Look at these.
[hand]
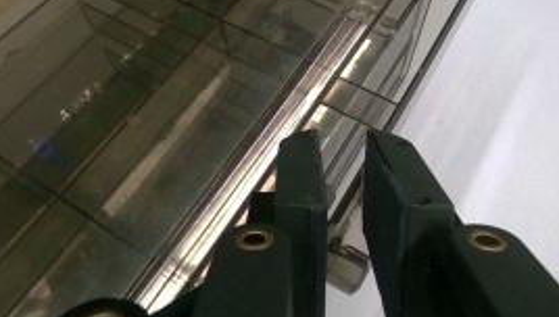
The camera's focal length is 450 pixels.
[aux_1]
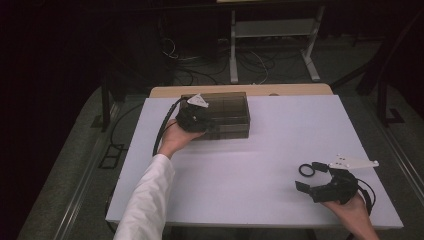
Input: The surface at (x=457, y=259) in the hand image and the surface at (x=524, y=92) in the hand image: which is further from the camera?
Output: That would be the surface at (x=524, y=92) in the hand image.
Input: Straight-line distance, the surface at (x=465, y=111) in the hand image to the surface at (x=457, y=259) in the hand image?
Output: It's about 187 millimetres.
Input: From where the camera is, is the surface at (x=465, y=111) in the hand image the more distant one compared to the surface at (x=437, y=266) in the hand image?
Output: yep
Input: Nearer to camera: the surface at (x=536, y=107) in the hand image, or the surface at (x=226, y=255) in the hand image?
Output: The surface at (x=226, y=255) in the hand image is closer to the camera.
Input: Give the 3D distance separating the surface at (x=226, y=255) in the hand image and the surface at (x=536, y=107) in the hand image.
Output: Estimated: 225 millimetres.
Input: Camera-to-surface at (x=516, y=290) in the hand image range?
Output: Its depth is about 58 millimetres.
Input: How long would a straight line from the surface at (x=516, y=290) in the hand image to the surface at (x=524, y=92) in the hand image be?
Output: Around 213 millimetres, point to point.
